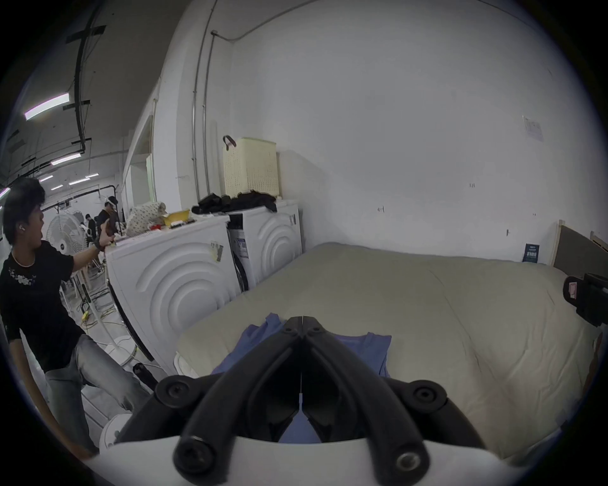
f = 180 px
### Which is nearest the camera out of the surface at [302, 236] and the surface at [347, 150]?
The surface at [347, 150].

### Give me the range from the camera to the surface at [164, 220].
Around 0.704 metres.

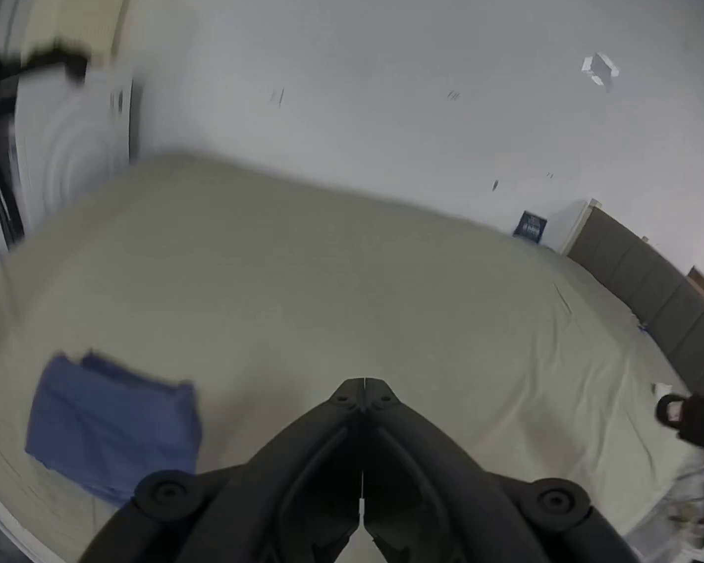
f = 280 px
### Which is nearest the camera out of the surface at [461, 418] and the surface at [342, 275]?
The surface at [461, 418].

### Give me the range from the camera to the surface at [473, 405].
Around 0.382 metres.

